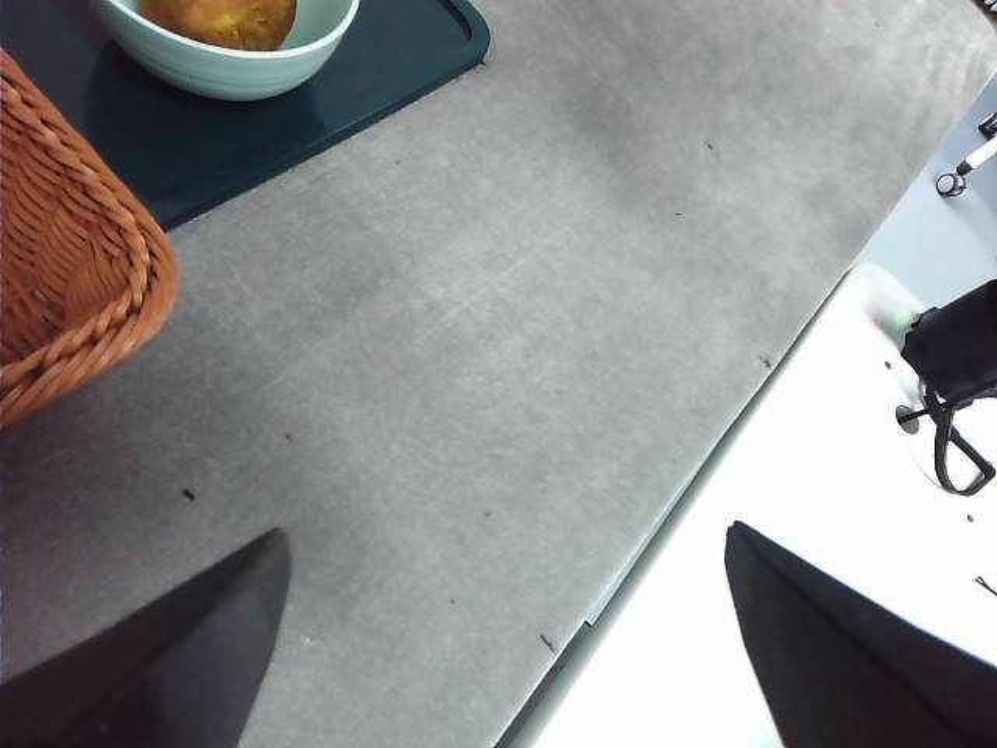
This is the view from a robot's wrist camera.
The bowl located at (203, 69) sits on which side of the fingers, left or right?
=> left
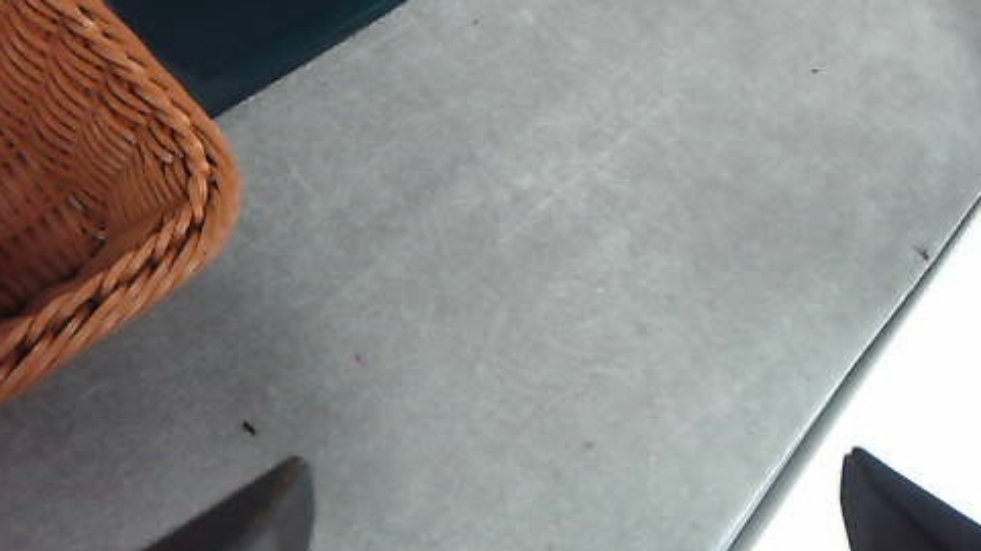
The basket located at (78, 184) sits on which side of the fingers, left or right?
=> left
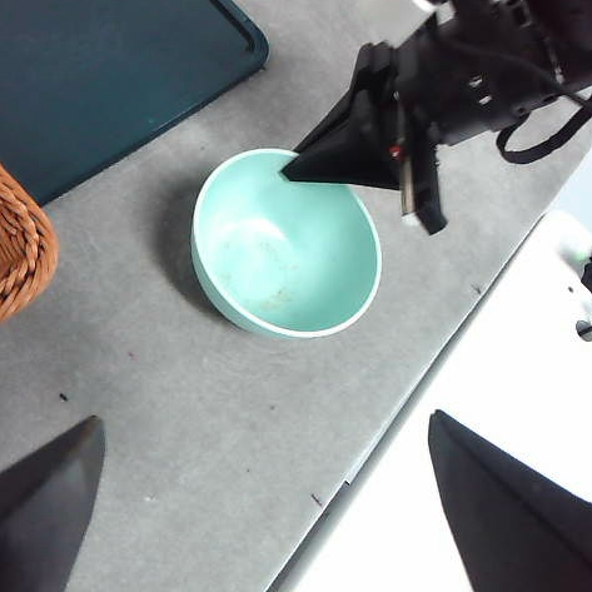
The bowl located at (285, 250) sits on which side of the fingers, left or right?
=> right
